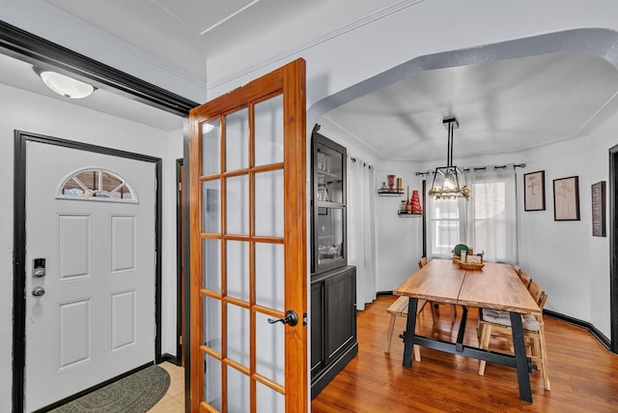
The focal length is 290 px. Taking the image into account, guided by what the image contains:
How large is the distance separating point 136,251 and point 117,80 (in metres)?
1.74

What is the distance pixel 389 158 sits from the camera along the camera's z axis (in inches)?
212

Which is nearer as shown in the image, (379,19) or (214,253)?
(379,19)

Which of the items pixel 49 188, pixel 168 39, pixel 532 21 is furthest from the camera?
pixel 49 188

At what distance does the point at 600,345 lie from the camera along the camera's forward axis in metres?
3.24

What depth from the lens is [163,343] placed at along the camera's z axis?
297 centimetres

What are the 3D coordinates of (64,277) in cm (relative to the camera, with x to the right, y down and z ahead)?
(-189, 54, 228)

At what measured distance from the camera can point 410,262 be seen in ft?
18.1

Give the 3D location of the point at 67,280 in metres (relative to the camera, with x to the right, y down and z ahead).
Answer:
(-1.88, 0.57, 2.29)

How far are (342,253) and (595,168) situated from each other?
326cm

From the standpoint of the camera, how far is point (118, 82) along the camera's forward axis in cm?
157

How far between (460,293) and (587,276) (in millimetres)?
2540

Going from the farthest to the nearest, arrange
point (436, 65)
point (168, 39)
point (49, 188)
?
point (49, 188) > point (168, 39) > point (436, 65)

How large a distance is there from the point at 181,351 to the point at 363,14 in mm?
3135

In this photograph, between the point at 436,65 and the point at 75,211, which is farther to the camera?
the point at 75,211

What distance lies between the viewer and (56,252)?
2236 mm

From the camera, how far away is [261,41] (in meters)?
1.79

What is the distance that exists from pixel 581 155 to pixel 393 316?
3.30 meters

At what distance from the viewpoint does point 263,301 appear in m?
1.58

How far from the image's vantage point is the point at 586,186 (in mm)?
3730

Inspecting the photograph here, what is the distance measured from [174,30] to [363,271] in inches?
152

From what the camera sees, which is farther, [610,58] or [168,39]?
[168,39]

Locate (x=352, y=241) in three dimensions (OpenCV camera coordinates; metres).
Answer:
(0.64, 0.50, 4.28)
